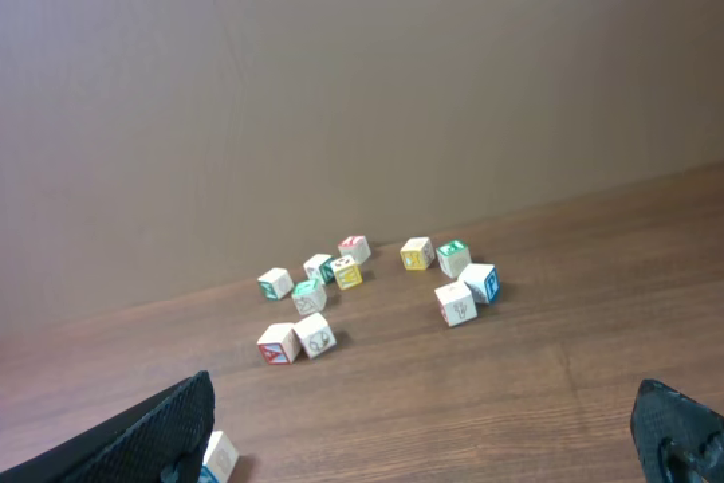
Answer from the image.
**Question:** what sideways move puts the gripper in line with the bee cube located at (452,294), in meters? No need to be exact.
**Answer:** 0.03 m to the right

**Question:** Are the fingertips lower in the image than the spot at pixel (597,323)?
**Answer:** yep

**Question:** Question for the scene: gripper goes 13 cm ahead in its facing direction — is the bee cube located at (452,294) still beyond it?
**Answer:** yep

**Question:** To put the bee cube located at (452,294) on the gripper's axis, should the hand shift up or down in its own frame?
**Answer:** down

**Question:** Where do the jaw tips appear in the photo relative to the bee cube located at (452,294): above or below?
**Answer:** below

